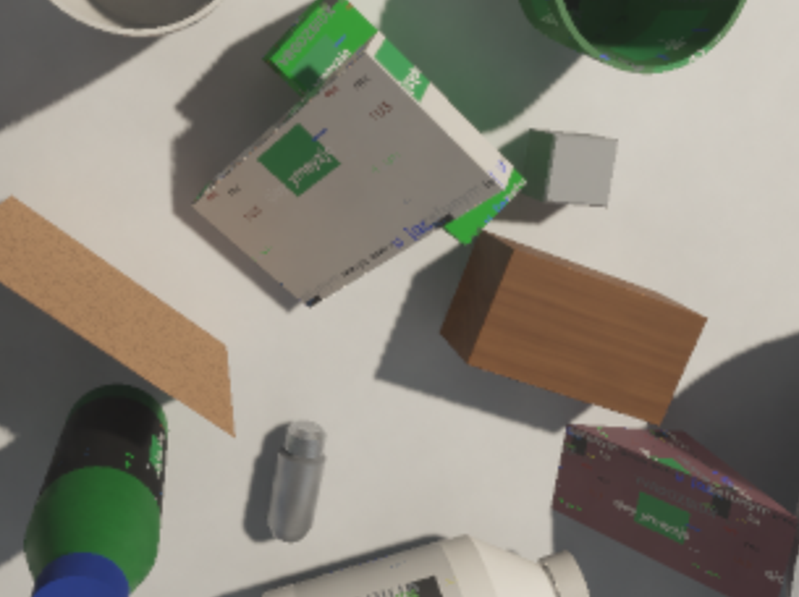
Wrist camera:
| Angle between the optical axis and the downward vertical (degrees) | 20 |
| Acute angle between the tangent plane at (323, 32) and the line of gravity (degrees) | 89 |
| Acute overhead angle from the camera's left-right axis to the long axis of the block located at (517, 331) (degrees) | 22 |
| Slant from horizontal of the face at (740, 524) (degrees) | 54 |
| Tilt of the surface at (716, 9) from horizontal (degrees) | 80 |
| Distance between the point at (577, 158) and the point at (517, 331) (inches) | 3.1 |
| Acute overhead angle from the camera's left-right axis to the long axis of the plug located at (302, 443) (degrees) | 78 |
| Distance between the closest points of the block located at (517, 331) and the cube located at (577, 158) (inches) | 0.9 |
